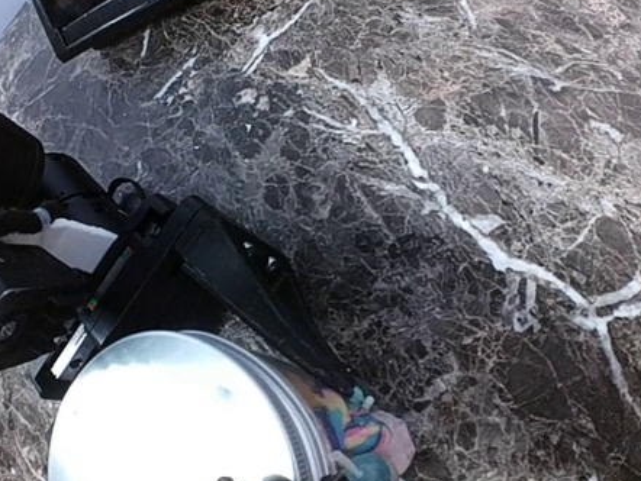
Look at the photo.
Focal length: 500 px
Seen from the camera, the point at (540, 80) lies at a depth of 0.21 meters.
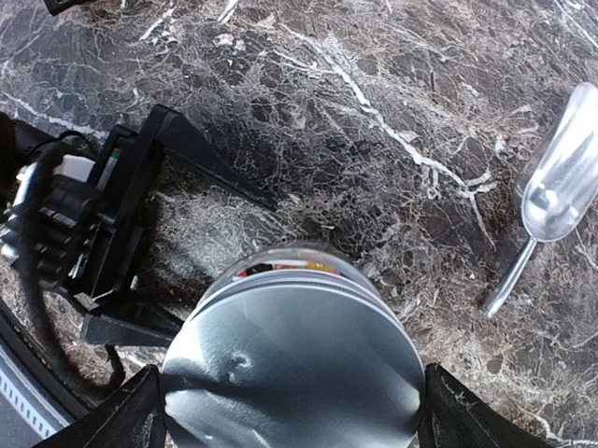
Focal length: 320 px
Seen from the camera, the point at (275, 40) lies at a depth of 0.21 meters.
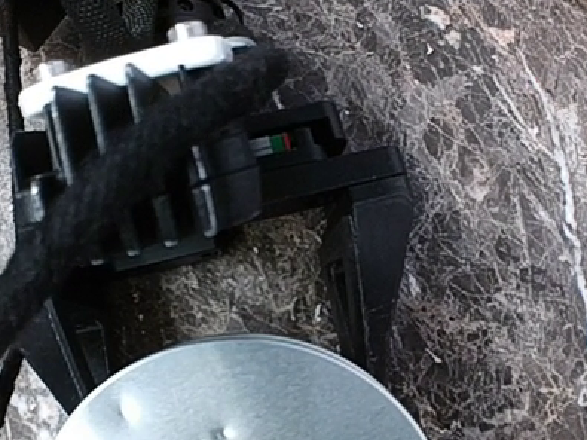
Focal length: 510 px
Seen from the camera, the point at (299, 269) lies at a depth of 0.20 meters.
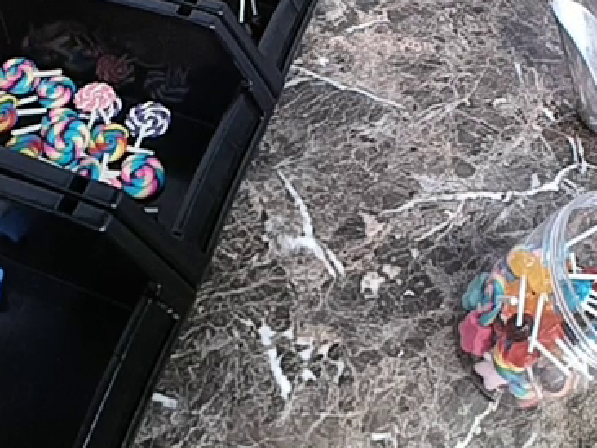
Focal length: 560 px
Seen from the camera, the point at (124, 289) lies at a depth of 0.25 meters.
